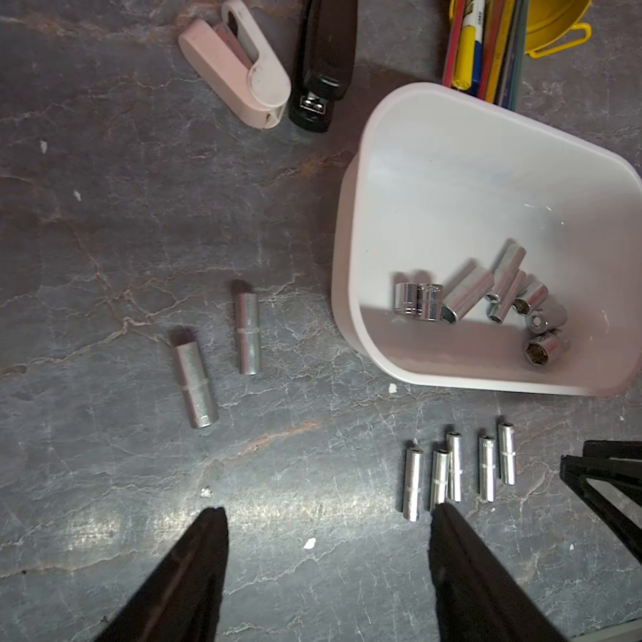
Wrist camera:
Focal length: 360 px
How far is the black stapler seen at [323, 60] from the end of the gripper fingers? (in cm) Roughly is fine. 22 centimeters.
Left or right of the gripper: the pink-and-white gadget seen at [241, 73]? The pink-and-white gadget seen at [241, 73]? left.
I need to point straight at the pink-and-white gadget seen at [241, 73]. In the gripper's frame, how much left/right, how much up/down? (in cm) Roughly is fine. It's 5 centimeters left and 11 centimeters up.
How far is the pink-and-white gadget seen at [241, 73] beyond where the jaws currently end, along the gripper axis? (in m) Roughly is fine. The pink-and-white gadget seen at [241, 73]: 0.19 meters.
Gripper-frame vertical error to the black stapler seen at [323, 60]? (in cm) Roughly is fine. It's 12 centimeters up.
